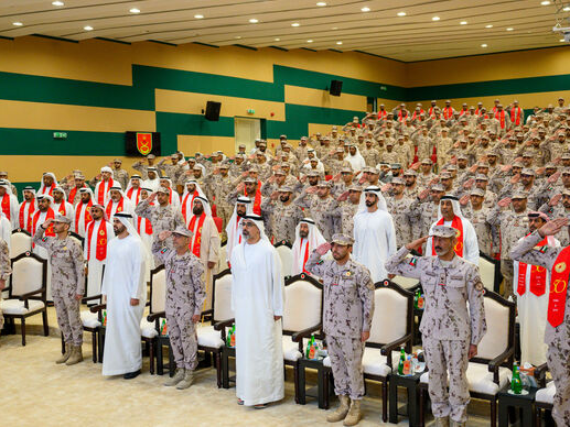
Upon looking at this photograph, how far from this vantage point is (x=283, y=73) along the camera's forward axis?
21278 millimetres

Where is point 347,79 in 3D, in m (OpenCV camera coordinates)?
(2.29, -4.88, 23.71)

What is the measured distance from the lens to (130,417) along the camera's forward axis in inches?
217

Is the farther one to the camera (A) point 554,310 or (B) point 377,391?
(B) point 377,391

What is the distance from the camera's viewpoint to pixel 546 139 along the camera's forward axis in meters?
12.8

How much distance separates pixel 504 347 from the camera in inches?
195

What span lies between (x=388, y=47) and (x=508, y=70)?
17.8 feet

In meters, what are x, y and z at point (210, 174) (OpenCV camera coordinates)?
(-1.49, -0.78, 13.13)

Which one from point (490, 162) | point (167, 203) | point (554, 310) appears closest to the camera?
point (554, 310)

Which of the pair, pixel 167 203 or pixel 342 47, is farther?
pixel 342 47

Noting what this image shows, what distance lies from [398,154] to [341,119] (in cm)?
847

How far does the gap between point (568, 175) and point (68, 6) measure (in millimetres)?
8808

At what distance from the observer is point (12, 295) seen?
8360mm

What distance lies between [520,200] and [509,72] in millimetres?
19301

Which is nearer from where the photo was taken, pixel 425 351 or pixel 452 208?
pixel 425 351

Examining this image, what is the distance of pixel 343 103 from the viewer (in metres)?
23.7

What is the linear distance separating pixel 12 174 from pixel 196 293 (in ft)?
33.9

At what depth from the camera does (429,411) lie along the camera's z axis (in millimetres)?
5272

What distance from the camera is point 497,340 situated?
4.98m

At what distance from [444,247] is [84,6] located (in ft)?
31.3

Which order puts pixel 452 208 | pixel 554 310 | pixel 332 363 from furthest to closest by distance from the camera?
pixel 452 208
pixel 332 363
pixel 554 310

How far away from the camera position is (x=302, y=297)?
6097 millimetres

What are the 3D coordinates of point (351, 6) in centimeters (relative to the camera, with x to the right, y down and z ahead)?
(139, -437, 1369)
